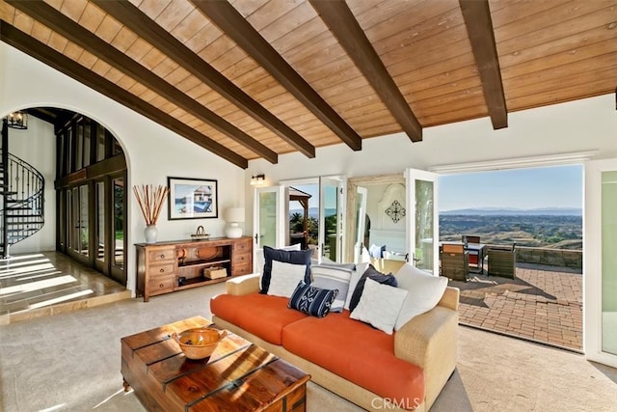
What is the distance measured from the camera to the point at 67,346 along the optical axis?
3.08 metres

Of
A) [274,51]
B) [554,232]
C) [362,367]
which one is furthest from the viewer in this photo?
[554,232]

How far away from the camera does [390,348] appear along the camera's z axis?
7.11 ft

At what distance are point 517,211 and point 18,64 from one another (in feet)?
33.6

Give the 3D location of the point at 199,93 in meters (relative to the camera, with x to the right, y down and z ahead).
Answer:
(-1.49, -1.54, 4.13)

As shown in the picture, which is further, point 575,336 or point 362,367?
point 575,336

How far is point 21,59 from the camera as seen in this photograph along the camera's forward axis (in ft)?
12.7

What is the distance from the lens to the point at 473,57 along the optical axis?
268 centimetres

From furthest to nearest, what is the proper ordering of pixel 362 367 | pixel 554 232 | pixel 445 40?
pixel 554 232 > pixel 445 40 > pixel 362 367

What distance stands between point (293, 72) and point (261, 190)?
314 centimetres

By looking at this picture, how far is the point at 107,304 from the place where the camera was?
4469 millimetres

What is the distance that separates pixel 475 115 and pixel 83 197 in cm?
774

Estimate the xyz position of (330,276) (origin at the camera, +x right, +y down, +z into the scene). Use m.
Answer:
(0.22, 0.73, 3.14)

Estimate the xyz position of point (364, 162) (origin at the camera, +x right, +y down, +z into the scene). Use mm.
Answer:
(869, -669, 4668)

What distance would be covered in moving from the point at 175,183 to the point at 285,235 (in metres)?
2.29

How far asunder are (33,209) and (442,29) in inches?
406

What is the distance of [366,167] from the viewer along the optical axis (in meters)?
4.65

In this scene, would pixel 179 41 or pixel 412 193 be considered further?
pixel 412 193

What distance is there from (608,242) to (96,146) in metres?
7.81

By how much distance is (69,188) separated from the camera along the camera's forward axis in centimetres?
765

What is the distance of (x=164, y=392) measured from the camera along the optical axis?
5.63 ft

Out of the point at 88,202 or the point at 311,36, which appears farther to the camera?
the point at 88,202

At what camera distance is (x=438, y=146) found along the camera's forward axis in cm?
394
